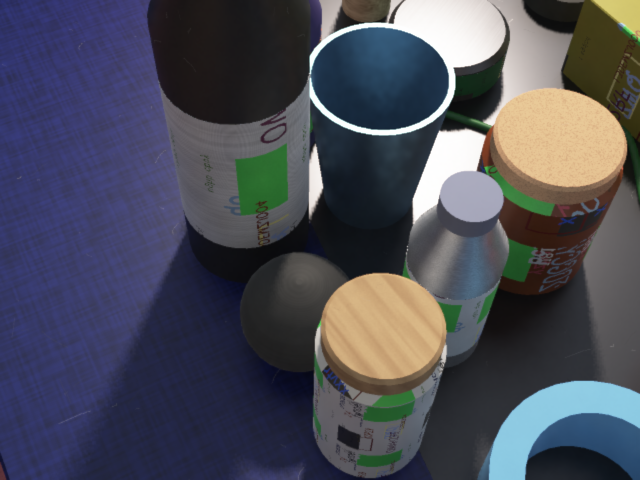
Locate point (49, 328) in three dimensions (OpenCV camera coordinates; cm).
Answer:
(-16.0, 5.2, 54.6)

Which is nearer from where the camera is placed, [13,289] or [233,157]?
[233,157]

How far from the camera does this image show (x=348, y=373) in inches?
15.75

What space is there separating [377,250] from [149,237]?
0.144m

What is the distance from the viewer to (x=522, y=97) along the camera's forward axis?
50.4 cm

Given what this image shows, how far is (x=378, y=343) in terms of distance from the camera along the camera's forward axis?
0.406m

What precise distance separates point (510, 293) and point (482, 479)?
0.132 meters

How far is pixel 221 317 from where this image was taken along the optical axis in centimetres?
55.2

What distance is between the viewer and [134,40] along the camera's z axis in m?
0.674

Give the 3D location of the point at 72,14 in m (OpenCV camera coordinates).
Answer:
(-0.185, -0.168, 0.688)

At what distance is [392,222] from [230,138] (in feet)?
0.558

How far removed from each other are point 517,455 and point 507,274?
122 millimetres

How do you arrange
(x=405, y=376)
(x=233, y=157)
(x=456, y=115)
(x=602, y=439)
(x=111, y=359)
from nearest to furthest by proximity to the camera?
(x=405, y=376) → (x=233, y=157) → (x=602, y=439) → (x=111, y=359) → (x=456, y=115)

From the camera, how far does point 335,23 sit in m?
0.686

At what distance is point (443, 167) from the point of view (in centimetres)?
61.5

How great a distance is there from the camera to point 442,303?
47.3cm

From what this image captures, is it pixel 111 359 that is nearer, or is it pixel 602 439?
pixel 602 439
